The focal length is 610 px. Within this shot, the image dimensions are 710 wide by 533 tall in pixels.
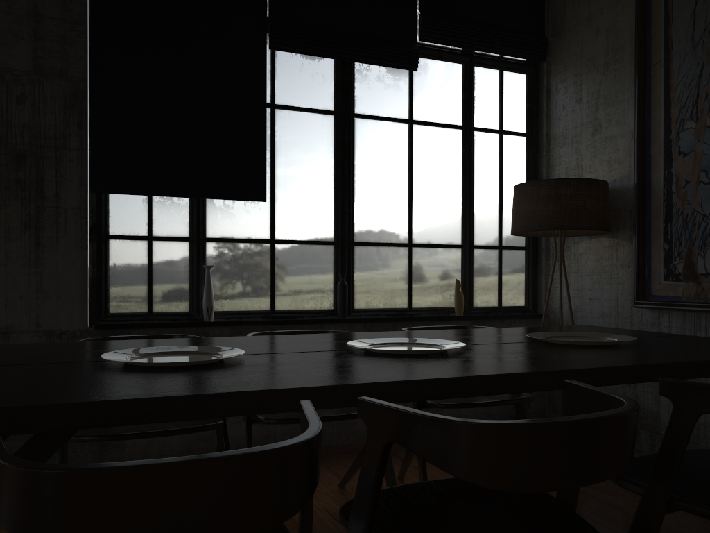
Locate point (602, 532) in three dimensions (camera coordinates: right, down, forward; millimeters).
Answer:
(1283, 1277, 3190)

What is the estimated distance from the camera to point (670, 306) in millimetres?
4260

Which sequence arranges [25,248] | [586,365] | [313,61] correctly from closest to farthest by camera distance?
[586,365] → [25,248] → [313,61]

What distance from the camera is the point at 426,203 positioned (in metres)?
5.23

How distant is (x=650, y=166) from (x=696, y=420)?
305 centimetres

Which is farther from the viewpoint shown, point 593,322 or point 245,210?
point 593,322

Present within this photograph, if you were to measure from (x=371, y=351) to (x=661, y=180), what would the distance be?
295cm

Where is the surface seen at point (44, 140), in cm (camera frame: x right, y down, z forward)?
(-204, -95, 402)

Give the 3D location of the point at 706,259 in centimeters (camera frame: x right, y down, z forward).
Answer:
(233, -18, 407)

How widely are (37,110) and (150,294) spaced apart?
4.62 feet

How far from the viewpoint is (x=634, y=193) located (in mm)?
4542

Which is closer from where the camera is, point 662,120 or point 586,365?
point 586,365

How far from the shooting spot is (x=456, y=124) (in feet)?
17.5

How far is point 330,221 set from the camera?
4.90 m

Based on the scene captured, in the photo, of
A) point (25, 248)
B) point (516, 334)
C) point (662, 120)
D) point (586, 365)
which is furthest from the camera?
point (662, 120)

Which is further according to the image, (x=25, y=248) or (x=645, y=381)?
(x=25, y=248)

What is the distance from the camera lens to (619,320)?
4.83 m

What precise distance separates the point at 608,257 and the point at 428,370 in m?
3.39

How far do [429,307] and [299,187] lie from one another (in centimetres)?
151

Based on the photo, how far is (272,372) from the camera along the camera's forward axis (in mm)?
2044

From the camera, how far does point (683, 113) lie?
4234 mm

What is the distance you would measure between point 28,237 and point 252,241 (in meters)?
1.49

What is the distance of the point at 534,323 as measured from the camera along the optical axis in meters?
5.56
